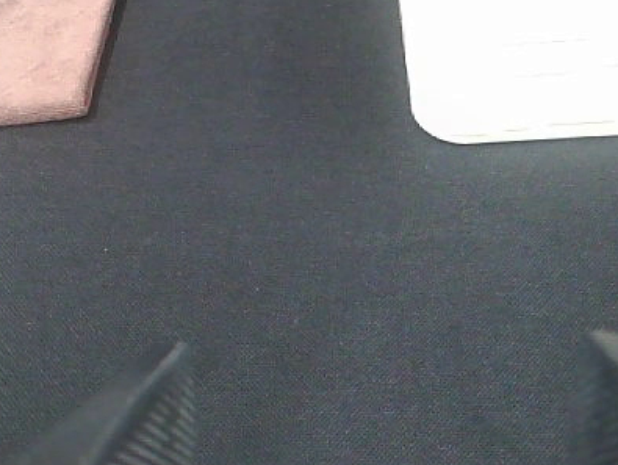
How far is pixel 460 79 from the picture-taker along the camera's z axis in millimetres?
409

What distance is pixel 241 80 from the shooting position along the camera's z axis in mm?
518

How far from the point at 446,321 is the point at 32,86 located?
308 mm

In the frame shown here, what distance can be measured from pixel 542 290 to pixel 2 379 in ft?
0.90

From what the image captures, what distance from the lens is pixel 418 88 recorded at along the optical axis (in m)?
0.44

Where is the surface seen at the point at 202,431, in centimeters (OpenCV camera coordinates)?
(-4.9, 9.2, 37.6)

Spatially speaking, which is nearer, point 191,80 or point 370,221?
point 370,221

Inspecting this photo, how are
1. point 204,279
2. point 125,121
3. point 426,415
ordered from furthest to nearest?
point 125,121
point 204,279
point 426,415

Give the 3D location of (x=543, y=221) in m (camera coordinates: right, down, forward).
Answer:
(0.131, -0.006, 0.428)

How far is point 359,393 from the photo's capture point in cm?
37.9

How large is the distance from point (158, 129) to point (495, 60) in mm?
217

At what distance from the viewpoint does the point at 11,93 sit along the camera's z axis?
0.52 metres

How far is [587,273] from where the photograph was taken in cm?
40.5

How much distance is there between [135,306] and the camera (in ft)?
1.38

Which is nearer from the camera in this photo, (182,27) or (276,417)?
(276,417)

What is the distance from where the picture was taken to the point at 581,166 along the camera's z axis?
1.470ft

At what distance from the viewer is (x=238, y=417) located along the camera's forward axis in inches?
14.91

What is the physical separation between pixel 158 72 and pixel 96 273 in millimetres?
158

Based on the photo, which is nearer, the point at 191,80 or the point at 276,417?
the point at 276,417

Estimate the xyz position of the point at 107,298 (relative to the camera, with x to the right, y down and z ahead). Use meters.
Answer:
(-0.105, 0.034, 0.426)

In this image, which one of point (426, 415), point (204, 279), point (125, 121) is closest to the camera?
point (426, 415)

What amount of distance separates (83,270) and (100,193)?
0.05m

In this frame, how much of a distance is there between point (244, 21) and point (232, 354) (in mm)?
261
